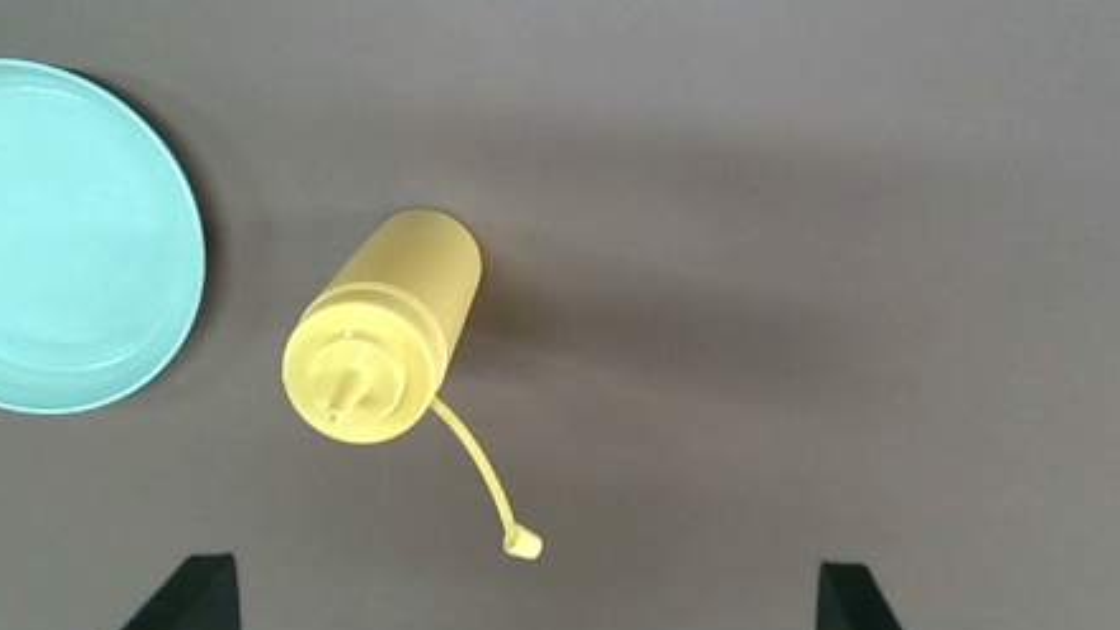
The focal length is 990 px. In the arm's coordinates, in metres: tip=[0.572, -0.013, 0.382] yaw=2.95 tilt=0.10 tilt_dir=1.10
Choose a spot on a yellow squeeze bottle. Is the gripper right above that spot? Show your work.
Yellow squeeze bottle: pixel (374, 341)
Where the gripper would land: (595, 185)
Error right in the image ≈ -0.083 m
Error up in the image ≈ -0.031 m
Image right, in the arm's axes = (cos(yaw), sin(yaw)) = (cos(2.95), sin(2.95)) = (-0.982, 0.190)
Image up, in the arm's axes = (-sin(yaw), cos(yaw)) = (-0.190, -0.982)
Move = error right × image right + error up × image up = -0.083 × (-0.982, 0.190) + (-0.031) × (-0.190, -0.982) = (0.087, 0.015) m
Target = tip + move = (0.572, -0.013) + (0.087, 0.015) = (0.659, 0.002) m
Distance to move = √(0.087² + 0.015²) = 0.088 m
Lined up (within 0.02 m)? 0.088 ≥ 0.02, so no
